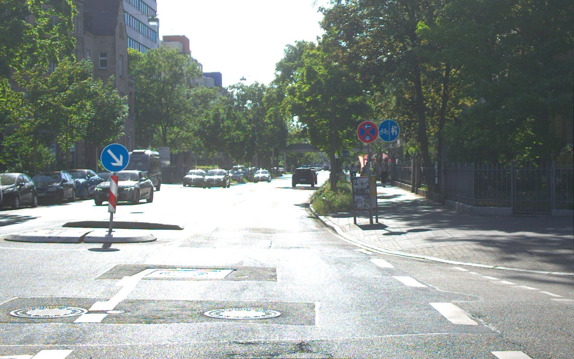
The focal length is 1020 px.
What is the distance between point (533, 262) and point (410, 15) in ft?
98.7

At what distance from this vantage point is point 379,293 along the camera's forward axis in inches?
483

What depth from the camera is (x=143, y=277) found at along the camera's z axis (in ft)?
45.4

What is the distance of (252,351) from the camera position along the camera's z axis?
28.0 feet

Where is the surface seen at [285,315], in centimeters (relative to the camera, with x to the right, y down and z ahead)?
(0, 138, 1021)

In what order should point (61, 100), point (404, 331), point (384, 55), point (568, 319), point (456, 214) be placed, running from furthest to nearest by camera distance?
point (61, 100) → point (384, 55) → point (456, 214) → point (568, 319) → point (404, 331)

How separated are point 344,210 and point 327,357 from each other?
25.8 metres

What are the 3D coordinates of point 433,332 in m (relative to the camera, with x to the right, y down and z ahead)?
(1.36, 1.43, 9.41)

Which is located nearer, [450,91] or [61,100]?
[450,91]

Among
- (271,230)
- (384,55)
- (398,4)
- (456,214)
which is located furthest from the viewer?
(384,55)

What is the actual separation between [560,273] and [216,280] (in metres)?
5.12

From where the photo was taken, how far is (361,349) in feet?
28.4

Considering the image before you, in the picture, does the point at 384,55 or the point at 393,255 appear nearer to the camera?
the point at 393,255

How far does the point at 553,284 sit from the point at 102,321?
634 cm

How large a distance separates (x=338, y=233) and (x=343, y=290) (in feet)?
39.8

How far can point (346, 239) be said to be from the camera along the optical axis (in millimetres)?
22636

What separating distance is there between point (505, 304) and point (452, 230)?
1164cm

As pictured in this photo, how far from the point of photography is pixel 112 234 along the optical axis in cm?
2081

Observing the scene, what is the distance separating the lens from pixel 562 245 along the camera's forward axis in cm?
1825

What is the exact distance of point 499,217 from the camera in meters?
26.5

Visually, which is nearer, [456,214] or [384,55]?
[456,214]

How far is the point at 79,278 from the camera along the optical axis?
13664mm

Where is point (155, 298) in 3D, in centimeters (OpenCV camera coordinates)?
(-150, 140, 1179)
